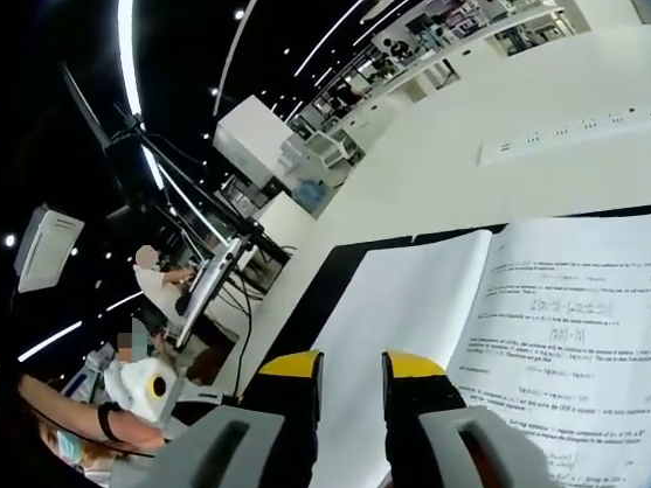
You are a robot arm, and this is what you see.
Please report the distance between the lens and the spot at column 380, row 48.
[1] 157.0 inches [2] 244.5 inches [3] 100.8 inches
[1]
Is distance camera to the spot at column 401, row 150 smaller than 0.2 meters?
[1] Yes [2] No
[2]
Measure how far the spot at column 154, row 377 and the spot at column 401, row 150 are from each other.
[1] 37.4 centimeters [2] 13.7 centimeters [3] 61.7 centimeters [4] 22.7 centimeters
[3]
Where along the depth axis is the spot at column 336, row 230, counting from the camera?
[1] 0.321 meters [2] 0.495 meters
[2]
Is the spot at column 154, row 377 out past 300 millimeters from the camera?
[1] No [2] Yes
[1]
